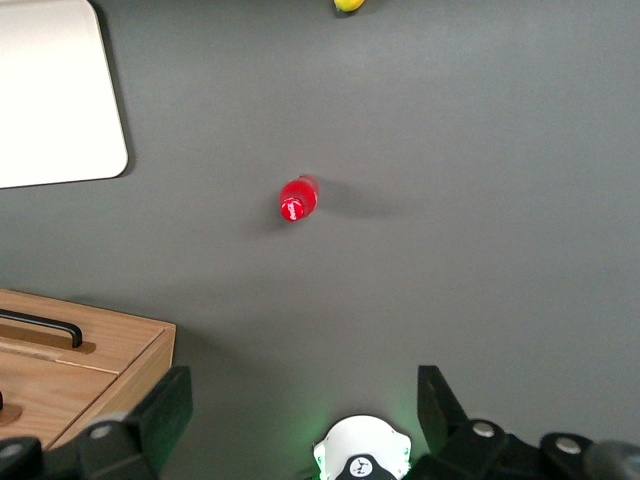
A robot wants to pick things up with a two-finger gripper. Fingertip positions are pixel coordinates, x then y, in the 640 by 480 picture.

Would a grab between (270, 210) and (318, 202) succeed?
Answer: Yes

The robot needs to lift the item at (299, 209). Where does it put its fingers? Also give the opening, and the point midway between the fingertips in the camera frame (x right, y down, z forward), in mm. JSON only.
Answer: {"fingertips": [[275, 193], [314, 211]], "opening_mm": 53, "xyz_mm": [-36, -47, 473]}

